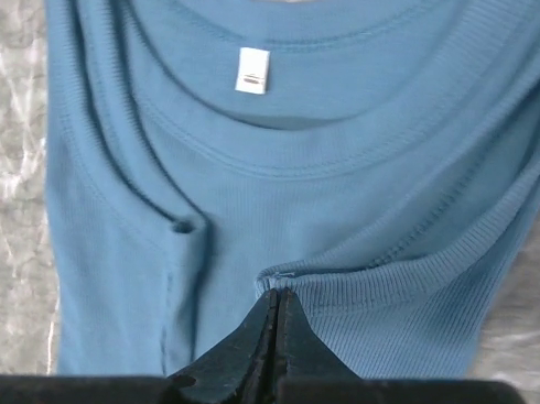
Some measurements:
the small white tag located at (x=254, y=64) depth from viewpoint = 17.1 centimeters.
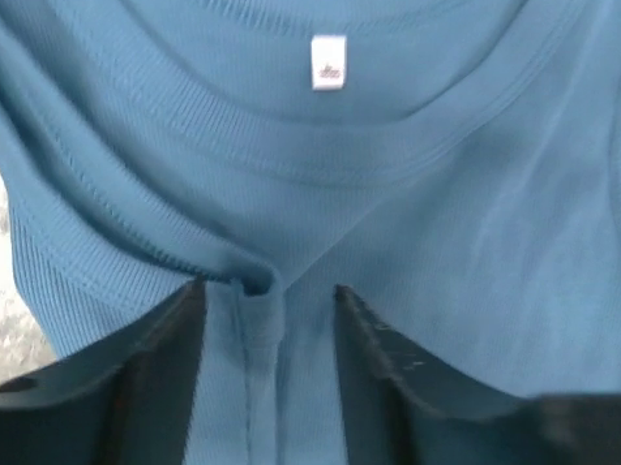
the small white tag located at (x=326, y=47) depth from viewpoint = 17.3 centimeters.
